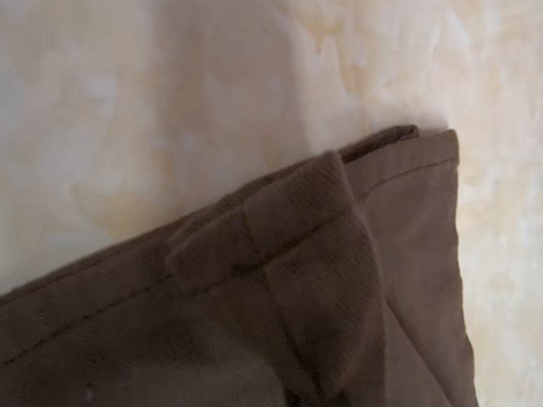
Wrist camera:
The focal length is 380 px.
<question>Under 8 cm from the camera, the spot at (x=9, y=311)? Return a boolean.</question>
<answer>False</answer>
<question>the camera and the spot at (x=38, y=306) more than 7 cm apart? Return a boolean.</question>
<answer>True</answer>
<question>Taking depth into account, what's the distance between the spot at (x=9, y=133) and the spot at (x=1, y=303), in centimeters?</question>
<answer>Straight line: 4 cm.</answer>
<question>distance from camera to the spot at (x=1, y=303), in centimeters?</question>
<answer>The camera is 11 cm from the spot at (x=1, y=303).</answer>
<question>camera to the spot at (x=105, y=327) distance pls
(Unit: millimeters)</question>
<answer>It's 119 mm away.</answer>
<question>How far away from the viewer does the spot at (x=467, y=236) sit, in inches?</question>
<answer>That's 8 in.</answer>
